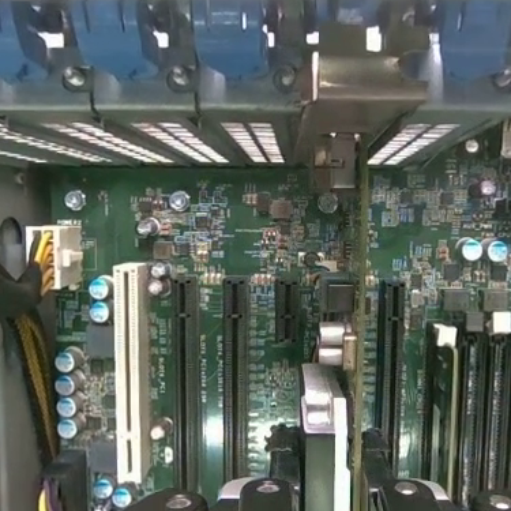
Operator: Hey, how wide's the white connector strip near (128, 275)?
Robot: 13 millimetres
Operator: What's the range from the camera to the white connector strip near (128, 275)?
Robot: 202 millimetres
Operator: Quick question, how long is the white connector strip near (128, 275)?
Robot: 86 millimetres
